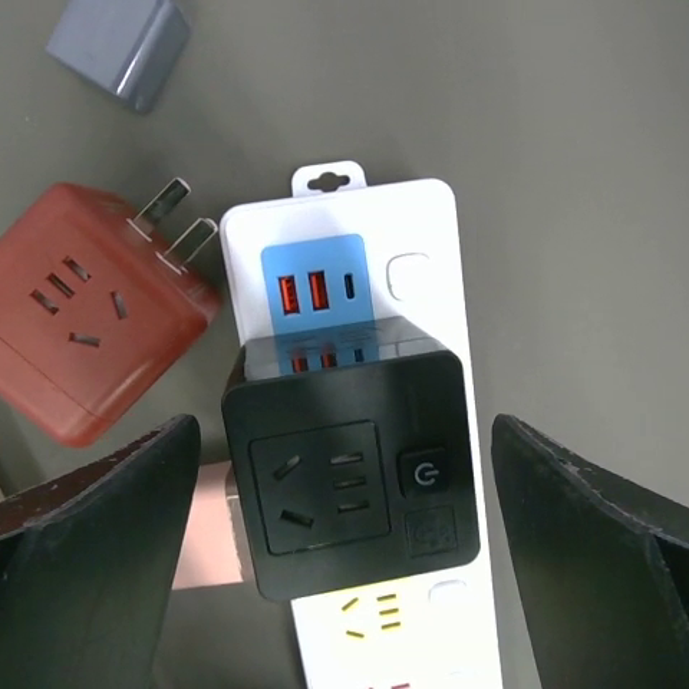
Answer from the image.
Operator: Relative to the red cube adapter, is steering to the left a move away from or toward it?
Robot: toward
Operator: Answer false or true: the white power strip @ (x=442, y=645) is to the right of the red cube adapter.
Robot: true
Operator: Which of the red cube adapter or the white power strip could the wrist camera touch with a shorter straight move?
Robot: the red cube adapter
